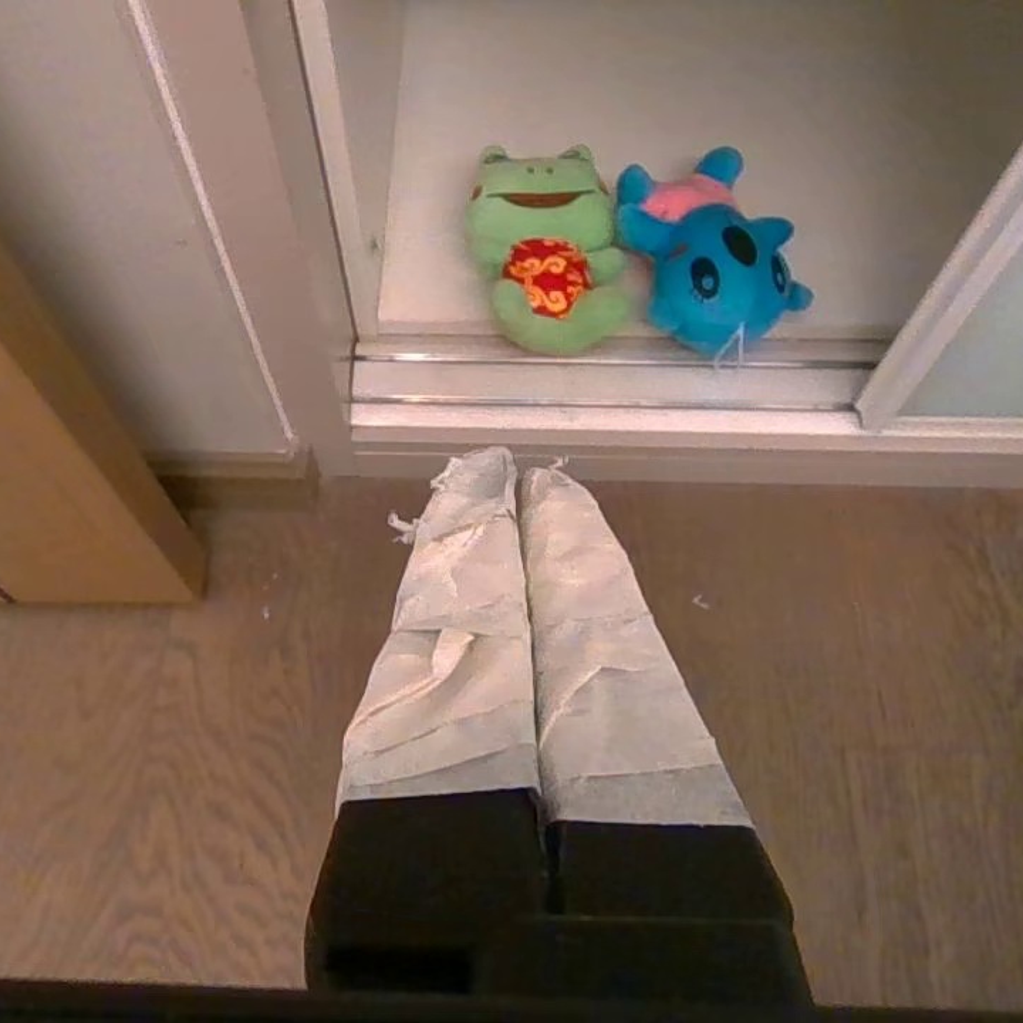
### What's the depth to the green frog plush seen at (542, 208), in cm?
73.7 cm

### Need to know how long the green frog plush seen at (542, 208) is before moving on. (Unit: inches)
6.5 in

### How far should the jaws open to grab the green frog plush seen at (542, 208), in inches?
4.4 in

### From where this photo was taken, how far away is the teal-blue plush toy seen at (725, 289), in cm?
69.1 cm

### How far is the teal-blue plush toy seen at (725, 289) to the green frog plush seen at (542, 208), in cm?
15.9 cm

